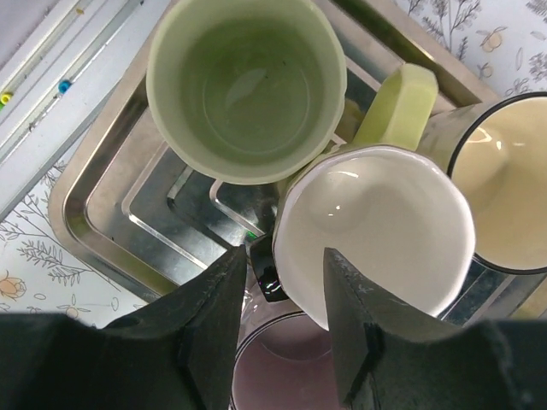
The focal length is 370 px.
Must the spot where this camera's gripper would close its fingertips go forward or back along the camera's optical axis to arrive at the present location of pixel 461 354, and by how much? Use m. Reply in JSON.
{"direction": "back", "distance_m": 0.111}

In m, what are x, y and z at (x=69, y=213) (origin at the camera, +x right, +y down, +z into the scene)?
(-0.140, 0.006, 0.257)

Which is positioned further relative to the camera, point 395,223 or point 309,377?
point 309,377

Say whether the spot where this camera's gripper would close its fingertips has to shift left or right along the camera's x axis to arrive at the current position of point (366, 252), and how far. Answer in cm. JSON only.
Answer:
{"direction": "right", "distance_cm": 4.5}

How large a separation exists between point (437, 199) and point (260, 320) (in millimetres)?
104

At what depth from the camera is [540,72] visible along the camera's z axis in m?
0.242

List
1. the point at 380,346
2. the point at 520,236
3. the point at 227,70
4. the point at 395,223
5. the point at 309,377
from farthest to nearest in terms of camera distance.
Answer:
the point at 309,377 > the point at 227,70 > the point at 520,236 > the point at 395,223 > the point at 380,346

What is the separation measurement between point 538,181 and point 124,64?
0.908 feet

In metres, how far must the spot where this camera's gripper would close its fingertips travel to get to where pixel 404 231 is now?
0.064

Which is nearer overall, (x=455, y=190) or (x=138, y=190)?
(x=455, y=190)

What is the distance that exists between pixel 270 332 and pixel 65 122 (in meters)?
0.211

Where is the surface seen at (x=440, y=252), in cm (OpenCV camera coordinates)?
(7.2, 2.0, 15.4)

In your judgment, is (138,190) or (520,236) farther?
(138,190)

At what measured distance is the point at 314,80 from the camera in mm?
212

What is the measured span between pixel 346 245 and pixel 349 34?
0.138 meters

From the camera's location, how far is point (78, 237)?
0.852 ft

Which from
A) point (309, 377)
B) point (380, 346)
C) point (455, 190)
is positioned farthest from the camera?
point (309, 377)

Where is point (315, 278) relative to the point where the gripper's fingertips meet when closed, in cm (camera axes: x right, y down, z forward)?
(1.5, 1.3, 1.4)

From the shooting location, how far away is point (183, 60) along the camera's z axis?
183 millimetres

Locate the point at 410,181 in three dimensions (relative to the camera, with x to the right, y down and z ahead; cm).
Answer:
(6.1, -1.0, 15.9)

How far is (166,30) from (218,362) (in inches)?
5.27

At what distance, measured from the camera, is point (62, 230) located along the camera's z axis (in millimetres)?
257

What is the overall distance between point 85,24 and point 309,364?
28.7 centimetres

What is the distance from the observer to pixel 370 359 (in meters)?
0.064

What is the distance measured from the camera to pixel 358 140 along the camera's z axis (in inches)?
7.65

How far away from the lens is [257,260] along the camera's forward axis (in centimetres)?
19.0

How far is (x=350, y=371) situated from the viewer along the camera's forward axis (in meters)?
0.083
